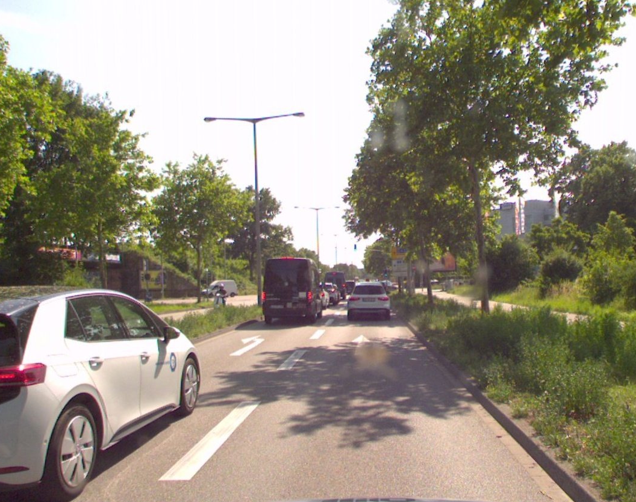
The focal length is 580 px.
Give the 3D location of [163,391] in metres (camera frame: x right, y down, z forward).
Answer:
(-1.61, 1.46, 6.20)

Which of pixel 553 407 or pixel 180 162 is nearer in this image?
pixel 553 407

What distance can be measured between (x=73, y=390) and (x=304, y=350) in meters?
9.40

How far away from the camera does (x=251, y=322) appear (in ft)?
76.2

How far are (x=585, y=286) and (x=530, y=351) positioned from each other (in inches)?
860

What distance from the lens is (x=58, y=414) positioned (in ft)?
13.6

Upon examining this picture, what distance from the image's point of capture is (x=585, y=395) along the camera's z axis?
19.1ft

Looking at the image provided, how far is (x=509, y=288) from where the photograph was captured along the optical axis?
157ft

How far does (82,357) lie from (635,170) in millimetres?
86462

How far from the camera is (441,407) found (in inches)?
277

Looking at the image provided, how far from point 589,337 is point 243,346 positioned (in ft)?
26.6

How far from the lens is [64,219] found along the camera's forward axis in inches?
1162

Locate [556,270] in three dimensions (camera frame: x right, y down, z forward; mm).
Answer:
(14691, 1191, 34960)

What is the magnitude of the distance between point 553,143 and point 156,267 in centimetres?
6578

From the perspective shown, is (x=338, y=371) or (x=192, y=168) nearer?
(x=338, y=371)

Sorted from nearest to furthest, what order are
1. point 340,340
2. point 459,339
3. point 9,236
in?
point 459,339
point 340,340
point 9,236

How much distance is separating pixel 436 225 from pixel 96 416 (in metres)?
26.2

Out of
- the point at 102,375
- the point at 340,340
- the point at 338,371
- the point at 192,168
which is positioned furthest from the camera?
the point at 192,168

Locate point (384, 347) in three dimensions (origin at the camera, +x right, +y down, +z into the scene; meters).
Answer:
(1.66, 2.34, 14.17)

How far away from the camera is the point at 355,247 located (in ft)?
221

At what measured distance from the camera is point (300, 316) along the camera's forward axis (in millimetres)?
21883

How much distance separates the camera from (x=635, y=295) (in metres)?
22.4
